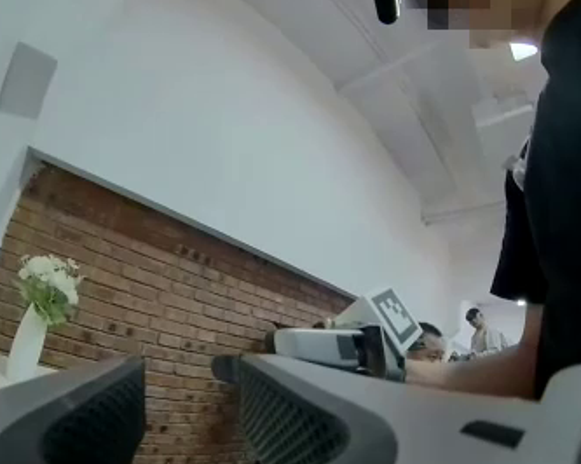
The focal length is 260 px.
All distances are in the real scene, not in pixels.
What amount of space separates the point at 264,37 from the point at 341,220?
4.278 feet

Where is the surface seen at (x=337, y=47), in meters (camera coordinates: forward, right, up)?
(1.812, 0.424, 1.339)

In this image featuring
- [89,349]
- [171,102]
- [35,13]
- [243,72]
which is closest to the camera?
[35,13]

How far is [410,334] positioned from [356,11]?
211.2 centimetres

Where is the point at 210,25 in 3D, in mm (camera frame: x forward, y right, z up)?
(1194, -356, 1147)

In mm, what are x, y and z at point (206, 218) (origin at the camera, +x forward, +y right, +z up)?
(1034, -335, 55)

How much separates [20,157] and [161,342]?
0.867 m

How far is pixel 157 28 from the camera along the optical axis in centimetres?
94.2

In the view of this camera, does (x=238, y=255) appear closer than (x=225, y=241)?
No

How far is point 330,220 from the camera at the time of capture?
1.733m

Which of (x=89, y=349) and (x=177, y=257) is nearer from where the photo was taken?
(x=89, y=349)

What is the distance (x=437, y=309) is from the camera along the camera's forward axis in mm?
3770

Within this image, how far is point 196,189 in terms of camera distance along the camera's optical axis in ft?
3.320

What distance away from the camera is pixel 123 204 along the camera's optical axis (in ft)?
2.837

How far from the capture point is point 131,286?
2.816ft

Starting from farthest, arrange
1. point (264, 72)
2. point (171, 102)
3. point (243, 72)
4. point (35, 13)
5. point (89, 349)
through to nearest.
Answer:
1. point (264, 72)
2. point (243, 72)
3. point (171, 102)
4. point (89, 349)
5. point (35, 13)

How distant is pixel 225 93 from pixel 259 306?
3.609ft

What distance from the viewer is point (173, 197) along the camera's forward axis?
92.8 centimetres

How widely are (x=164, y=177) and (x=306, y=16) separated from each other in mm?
1567

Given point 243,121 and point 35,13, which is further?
point 243,121

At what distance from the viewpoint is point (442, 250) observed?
4227mm

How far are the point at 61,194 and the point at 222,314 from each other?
0.868 meters

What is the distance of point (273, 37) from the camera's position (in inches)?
63.14
